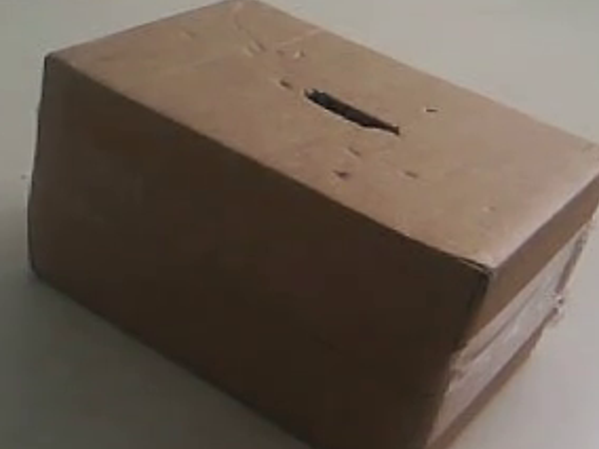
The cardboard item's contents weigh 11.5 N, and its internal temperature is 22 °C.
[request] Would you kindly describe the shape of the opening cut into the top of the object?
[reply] It is a long, narrow slot with slightly ragged edges.
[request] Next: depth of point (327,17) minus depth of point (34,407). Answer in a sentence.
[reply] Point (327,17) sits 40.9cm further back.
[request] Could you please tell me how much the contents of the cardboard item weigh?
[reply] The contents weigh 11.5 N.
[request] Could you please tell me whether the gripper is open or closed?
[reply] I'm sorry, but no gripper is visible in this photo, so I can't tell whether it is open or closed.
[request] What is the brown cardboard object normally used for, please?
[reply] It is normally used for storing, packing or carrying things.
